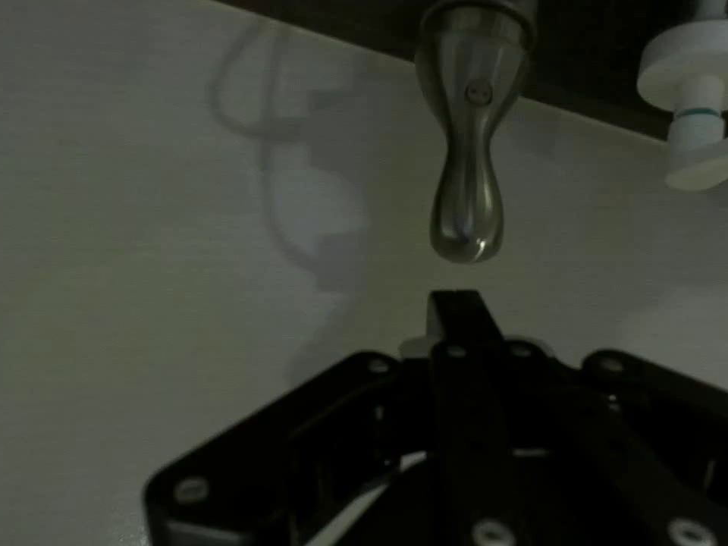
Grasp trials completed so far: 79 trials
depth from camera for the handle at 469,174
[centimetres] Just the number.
22.0
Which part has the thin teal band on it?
the white part at upper right
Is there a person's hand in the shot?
No, there's no hand in view.
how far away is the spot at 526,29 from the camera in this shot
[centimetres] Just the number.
23.3
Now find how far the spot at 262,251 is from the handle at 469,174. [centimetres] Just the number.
17.4
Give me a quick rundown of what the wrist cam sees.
A black gripper with visible screws reaches up from the bottom of a dim view, over a plain pale surface. Ahead of it is a shiny metal piece with a narrow waist and rounded end, coming from a dark area along the top. A white rounded part sits at the upper right, and shadows fall across the pale surface on the left.
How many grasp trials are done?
79 grasp trials are done.
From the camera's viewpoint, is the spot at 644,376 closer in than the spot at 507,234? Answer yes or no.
Yes.
